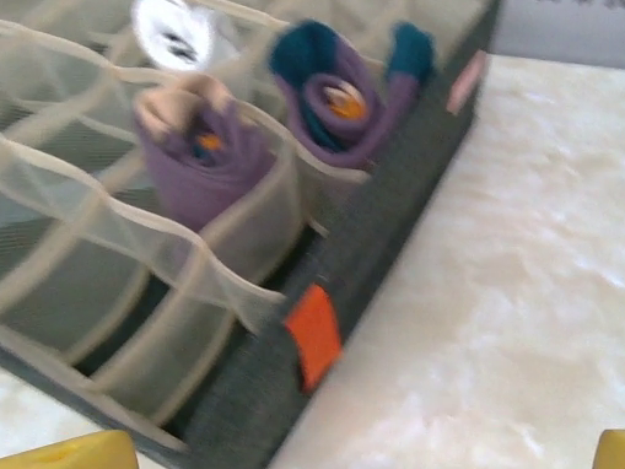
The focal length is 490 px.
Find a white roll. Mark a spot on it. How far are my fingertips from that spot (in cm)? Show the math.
Where the fingertips would meet: at (366, 455), depth ≈ 9.3 cm
White roll: at (173, 28), depth ≈ 29.3 cm
Ahead = object depth - fingertip depth = 29.3 - 9.3 = 20.0 cm
Right of the fingertips ≈ -11.7 cm
Down from the fingertips ≈ -18.5 cm
Distance = √(ahead² + right² + down²) = √(20.0² + (-11.7)² + (-18.5)²) = 29.7 cm
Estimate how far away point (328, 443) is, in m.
0.25
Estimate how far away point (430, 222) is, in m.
0.33
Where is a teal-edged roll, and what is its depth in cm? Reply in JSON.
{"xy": [344, 96], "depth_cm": 25.5}
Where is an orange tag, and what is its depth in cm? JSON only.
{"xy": [314, 335], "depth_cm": 20.1}
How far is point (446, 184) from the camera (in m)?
0.34
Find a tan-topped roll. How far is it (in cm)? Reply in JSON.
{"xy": [197, 145], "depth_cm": 23.5}
